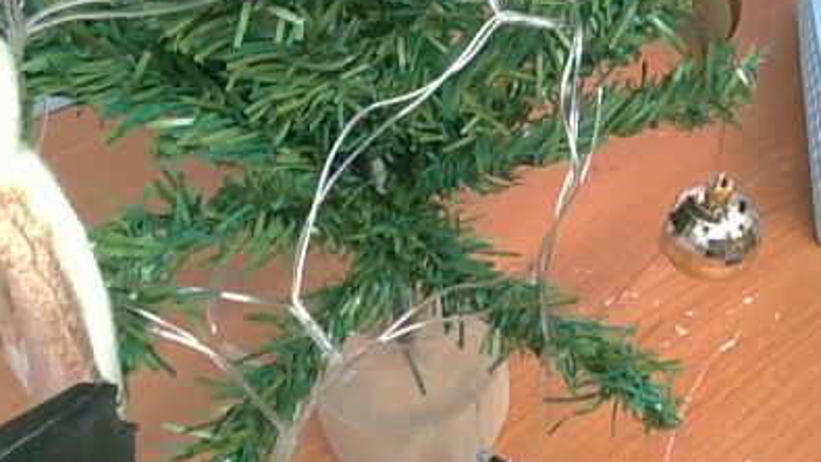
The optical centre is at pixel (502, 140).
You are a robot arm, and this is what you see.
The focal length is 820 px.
### Along the camera axes (x right, y down, z forward), how far is the small gold bell from the camera in each direction? Give signed values in cm.
[7.9, 3.4, 30.5]

